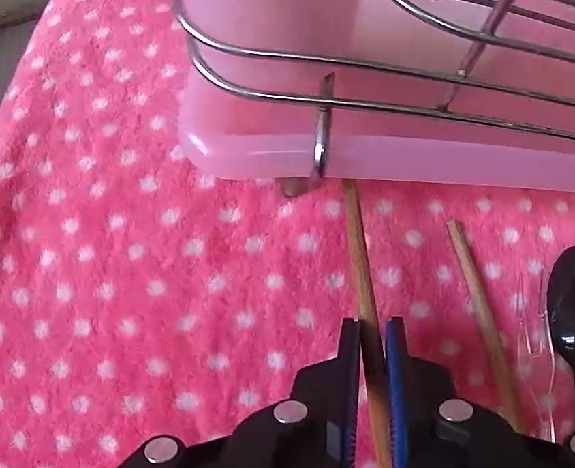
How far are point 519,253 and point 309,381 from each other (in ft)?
0.360

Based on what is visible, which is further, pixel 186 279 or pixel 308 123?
pixel 186 279

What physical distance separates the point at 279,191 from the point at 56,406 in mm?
123

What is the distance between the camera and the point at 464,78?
10.8 centimetres

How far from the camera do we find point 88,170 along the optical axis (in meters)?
0.164

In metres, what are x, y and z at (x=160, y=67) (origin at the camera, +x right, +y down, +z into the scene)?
(-0.062, -0.075, 0.178)

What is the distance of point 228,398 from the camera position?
0.452 feet

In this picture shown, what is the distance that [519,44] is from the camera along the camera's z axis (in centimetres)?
8.8

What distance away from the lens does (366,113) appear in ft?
0.429

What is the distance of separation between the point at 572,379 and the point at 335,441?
121 mm

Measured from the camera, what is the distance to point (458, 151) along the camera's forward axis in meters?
0.130

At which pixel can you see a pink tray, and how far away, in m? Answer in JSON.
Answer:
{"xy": [445, 155], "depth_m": 0.131}

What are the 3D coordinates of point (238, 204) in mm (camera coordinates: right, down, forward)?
(-19, -11, 162)

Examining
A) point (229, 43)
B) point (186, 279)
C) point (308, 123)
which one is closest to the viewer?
point (229, 43)

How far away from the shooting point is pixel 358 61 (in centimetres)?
10.8

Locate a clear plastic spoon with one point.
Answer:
(534, 329)

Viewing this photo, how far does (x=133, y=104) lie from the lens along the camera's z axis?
0.172 meters

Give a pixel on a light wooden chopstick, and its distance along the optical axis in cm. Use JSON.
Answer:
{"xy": [364, 268], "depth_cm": 13.7}

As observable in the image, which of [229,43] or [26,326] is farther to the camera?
[26,326]
